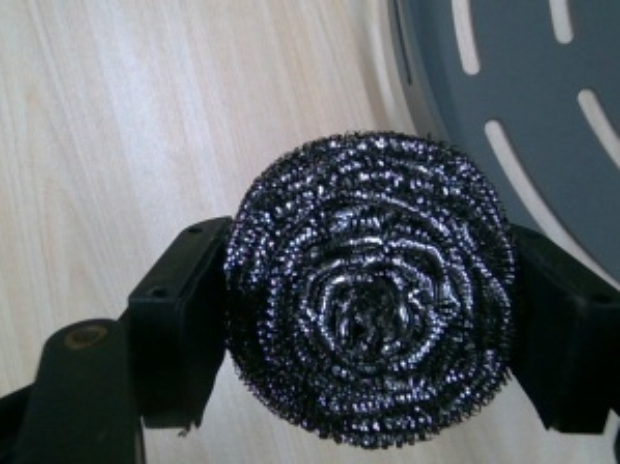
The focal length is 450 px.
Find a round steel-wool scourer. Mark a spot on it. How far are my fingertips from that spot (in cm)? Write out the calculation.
Where the fingertips would meet: at (348, 241), depth: about 11.2 cm
Round steel-wool scourer: at (372, 264), depth: about 7.7 cm
Ahead = object depth - fingertip depth = 7.7 - 11.2 = -3.5 cm
Right of the fingertips: about 0.1 cm
Down from the fingertips: about 0.2 cm
Total distance = sqrt(ahead^2 + right^2 + down^2) = sqrt((-3.5)^2 + 0.1^2 + 0.2^2) = 3.5 cm
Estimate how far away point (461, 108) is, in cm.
19.1
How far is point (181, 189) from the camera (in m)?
0.20
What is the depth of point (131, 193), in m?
0.20
